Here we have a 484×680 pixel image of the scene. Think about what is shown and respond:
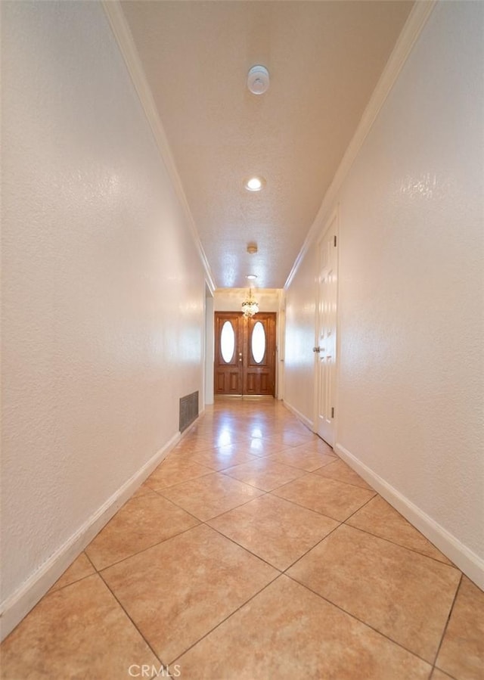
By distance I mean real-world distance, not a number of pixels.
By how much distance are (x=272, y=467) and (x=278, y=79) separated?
8.17 ft

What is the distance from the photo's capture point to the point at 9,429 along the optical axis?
0.77 metres

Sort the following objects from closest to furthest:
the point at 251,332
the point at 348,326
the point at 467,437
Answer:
1. the point at 467,437
2. the point at 348,326
3. the point at 251,332

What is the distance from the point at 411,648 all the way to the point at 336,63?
7.95 feet

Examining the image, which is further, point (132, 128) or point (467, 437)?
point (132, 128)

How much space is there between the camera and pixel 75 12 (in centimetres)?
106

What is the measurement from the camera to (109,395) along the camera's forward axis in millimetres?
1328

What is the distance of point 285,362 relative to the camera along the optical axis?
19.0 ft

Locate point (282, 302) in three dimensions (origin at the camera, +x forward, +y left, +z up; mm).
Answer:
(6383, -924, 846)

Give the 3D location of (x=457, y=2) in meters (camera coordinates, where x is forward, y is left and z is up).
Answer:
(1.09, -0.84, 1.32)

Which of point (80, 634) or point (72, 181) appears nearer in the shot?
point (80, 634)

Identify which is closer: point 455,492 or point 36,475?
point 36,475

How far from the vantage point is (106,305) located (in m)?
1.29

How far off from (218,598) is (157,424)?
1.33 m

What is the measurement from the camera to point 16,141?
2.60 ft

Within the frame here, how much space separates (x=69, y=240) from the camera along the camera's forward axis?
3.34ft

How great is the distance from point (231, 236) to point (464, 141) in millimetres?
2845

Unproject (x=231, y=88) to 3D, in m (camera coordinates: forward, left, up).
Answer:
(1.65, 0.06, 1.48)

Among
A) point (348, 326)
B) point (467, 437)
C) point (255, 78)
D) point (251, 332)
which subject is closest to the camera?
point (467, 437)

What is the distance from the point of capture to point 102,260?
125cm

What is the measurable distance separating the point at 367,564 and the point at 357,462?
0.97 m

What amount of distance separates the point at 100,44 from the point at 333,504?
248 centimetres

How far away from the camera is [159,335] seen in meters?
2.12
